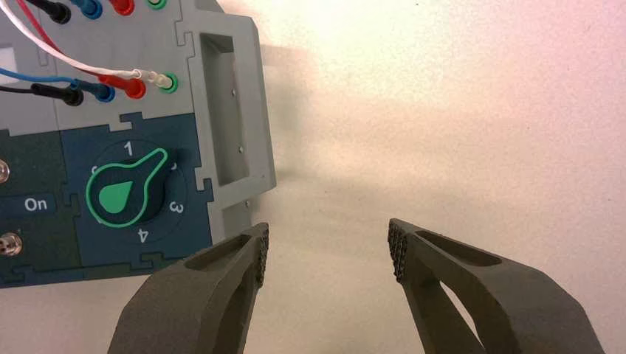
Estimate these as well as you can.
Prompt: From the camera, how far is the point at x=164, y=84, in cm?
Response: About 20.5 cm from the camera.

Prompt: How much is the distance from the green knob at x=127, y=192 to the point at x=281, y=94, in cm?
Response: About 16.0 cm apart.

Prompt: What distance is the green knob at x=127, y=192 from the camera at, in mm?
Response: Roughly 199 mm.

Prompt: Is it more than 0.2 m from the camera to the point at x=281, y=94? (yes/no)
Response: Yes.

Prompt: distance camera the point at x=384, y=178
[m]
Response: 0.296 m from the camera.

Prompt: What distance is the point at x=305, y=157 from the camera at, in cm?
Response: It's roughly 29.9 cm from the lens.

